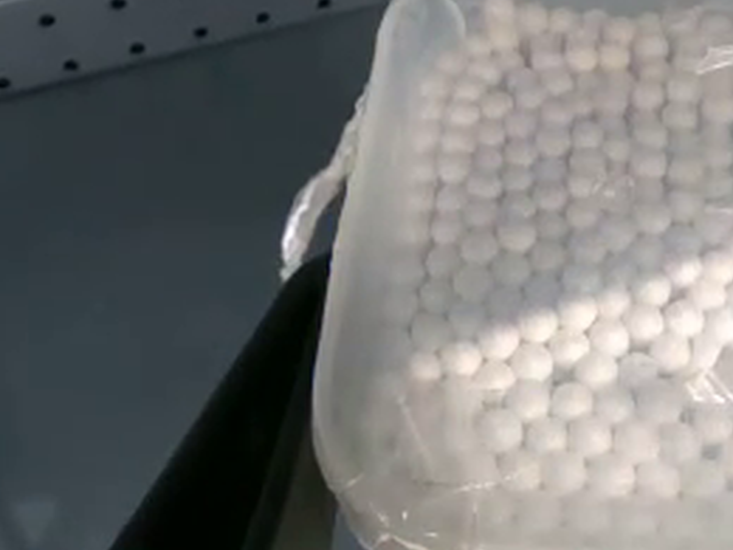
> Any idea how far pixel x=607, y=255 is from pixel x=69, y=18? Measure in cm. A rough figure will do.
Straight line: 30 cm.
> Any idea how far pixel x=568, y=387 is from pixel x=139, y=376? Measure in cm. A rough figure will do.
Straight line: 25 cm.
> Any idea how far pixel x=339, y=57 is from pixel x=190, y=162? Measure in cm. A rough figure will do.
Straight line: 7 cm.
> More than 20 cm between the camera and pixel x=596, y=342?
No
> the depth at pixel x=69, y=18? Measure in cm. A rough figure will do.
Roughly 36 cm.
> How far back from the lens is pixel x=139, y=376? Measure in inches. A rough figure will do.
Estimated at 13 in.
